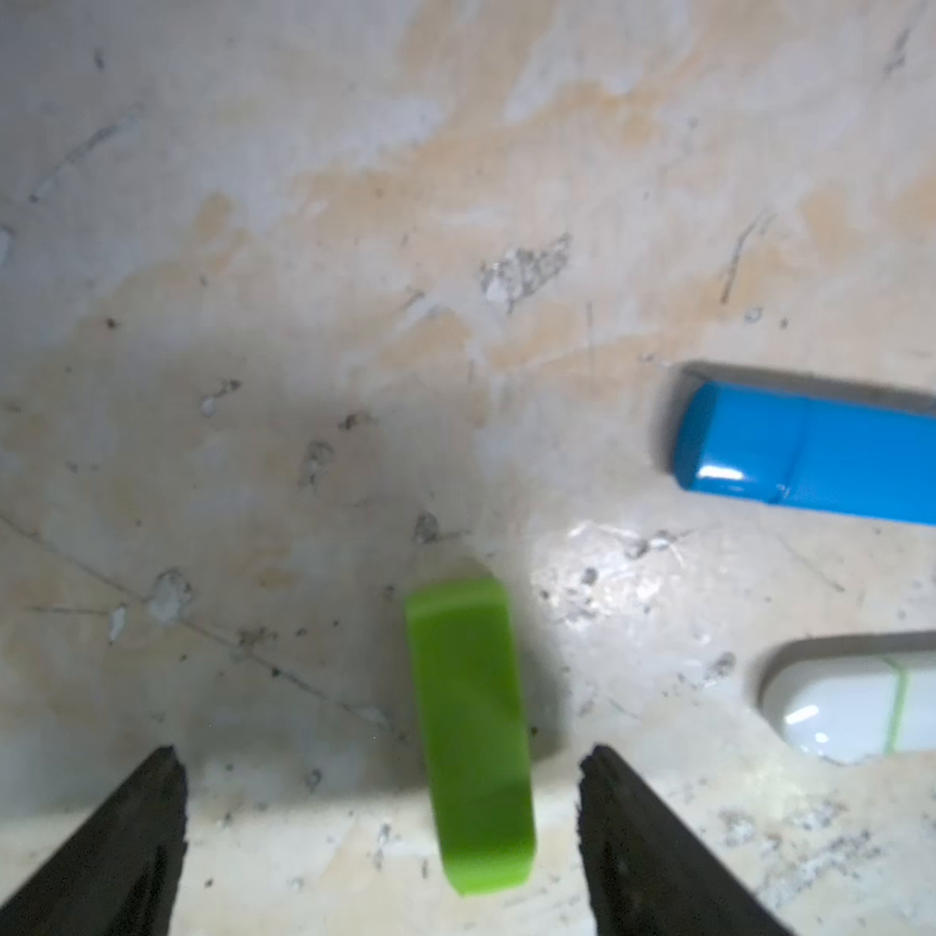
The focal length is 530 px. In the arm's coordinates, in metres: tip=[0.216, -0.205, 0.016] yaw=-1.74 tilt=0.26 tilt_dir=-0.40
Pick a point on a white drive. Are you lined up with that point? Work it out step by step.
White drive: pixel (922, 706)
Spot straight below the gripper: (402, 747)
Error right in the image ≈ 0.094 m
Error up in the image ≈ 0.009 m
Image right, in the arm's axes = (cos(yaw), sin(yaw)) = (cos(-1.74), sin(-1.74)) = (-0.168, -0.986)
Image up, in the arm's axes = (-sin(yaw), cos(yaw)) = (0.986, -0.168)
Move = error right × image right + error up × image up = 0.094 × (-0.168, -0.986) + 0.009 × (0.986, -0.168) = (-0.007, -0.094) m
New position = tip + move = (0.216, -0.205) + (-0.007, -0.094) = (0.209, -0.299) m
Length of the move = √((-0.007)² + (-0.094)²) = 0.094 m
Lined up (within 0.02 m)? 0.094 ≥ 0.02, so no
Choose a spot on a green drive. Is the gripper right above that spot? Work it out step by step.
Green drive: pixel (472, 733)
Spot straight below the gripper: (402, 747)
Error right in the image ≈ 0.011 m
Error up in the image ≈ 0.012 m
Image right, in the arm's axes = (cos(yaw), sin(yaw)) = (cos(-1.74), sin(-1.74)) = (-0.168, -0.986)
Image up, in the arm's axes = (-sin(yaw), cos(yaw)) = (0.986, -0.168)
Move = error right × image right + error up × image up = 0.011 × (-0.168, -0.986) + 0.012 × (0.986, -0.168) = (0.010, -0.013) m
New position = tip + move = (0.216, -0.205) + (0.010, -0.013) = (0.226, -0.218) m
Length of the move = √(0.010² + (-0.013)²) = 0.016 m
Lined up (within 0.02 m)? 0.016 < 0.02, so yes
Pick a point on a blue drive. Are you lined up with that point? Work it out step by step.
Blue drive: pixel (843, 460)
Spot straight below the gripper: (402, 747)
Error right in the image ≈ 0.069 m
Error up in the image ≈ 0.053 m
Image right, in the arm's axes = (cos(yaw), sin(yaw)) = (cos(-1.74), sin(-1.74)) = (-0.168, -0.986)
Image up, in the arm's axes = (-sin(yaw), cos(yaw)) = (0.986, -0.168)
Move = error right × image right + error up × image up = 0.069 × (-0.168, -0.986) + 0.053 × (0.986, -0.168) = (0.041, -0.077) m
New position = tip + move = (0.216, -0.205) + (0.041, -0.077) = (0.257, -0.282) m
Length of the move = √(0.041² + (-0.077)²) = 0.087 m
Lined up (within 0.02 m)? 0.087 ≥ 0.02, so no
